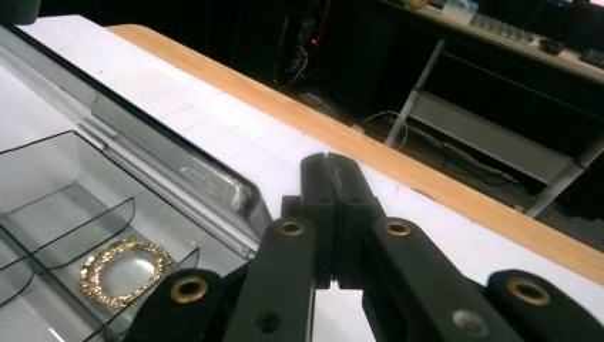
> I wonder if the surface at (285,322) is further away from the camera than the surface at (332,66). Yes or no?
no
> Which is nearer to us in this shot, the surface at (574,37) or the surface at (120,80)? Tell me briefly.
Looks like the surface at (120,80).
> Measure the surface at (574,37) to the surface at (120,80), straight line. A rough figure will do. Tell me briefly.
About 175 cm apart.
